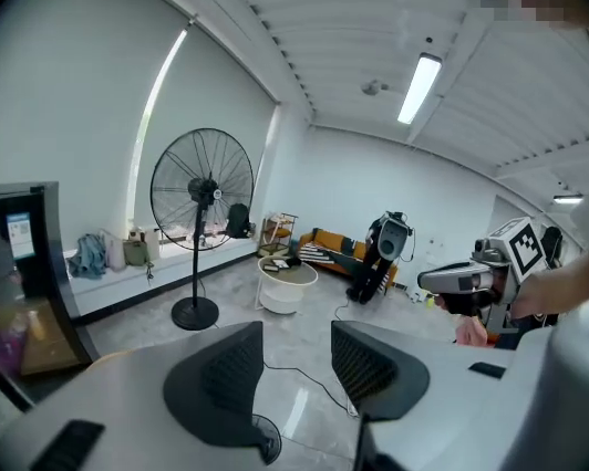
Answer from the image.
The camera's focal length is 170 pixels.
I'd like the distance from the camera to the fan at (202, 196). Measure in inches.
39.6
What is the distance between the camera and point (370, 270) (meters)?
2.150
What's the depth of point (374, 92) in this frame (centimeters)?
141.8
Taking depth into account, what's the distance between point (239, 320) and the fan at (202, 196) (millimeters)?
1087
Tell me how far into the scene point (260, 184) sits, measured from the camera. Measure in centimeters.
257.1
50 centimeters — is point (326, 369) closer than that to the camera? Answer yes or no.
no
